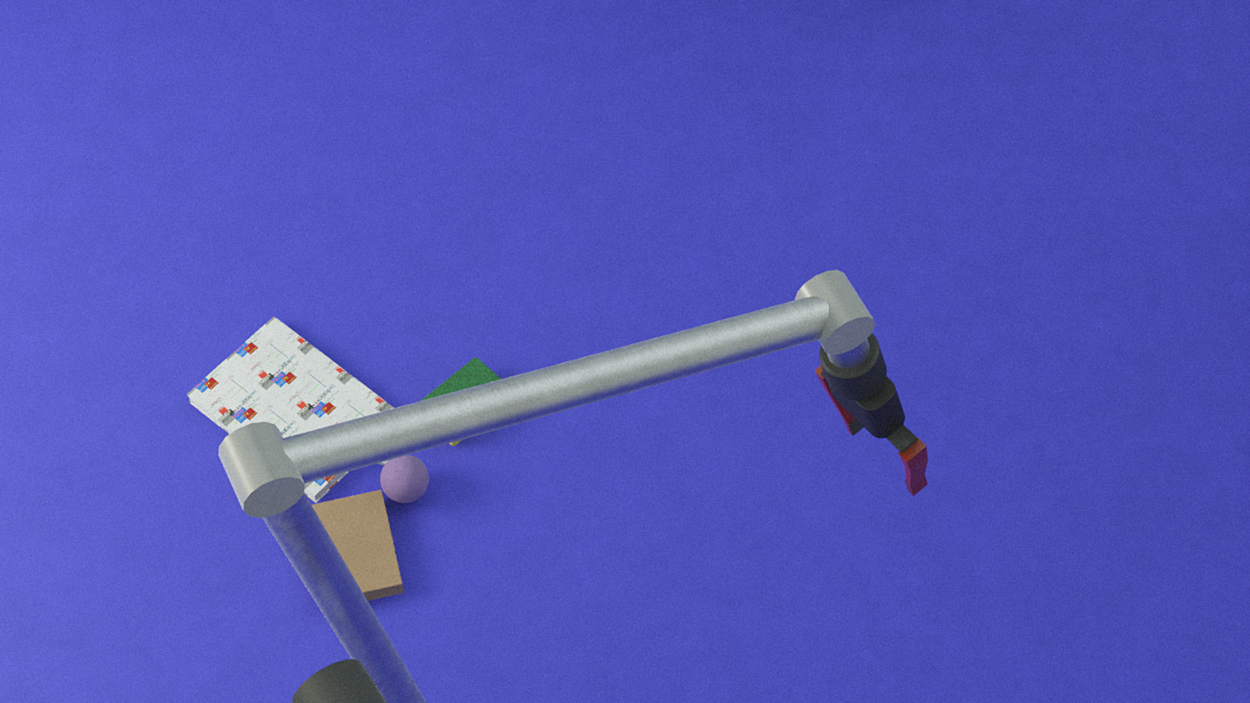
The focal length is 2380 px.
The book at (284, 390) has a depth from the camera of 2.87 metres.
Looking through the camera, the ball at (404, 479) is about 2.76 metres away.
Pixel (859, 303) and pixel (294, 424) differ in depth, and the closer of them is pixel (859, 303).
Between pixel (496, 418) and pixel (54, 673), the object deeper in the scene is pixel (54, 673).
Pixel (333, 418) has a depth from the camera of 2.85 metres.
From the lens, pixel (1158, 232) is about 3.00 metres away.
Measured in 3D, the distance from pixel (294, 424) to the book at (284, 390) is 0.05 metres.
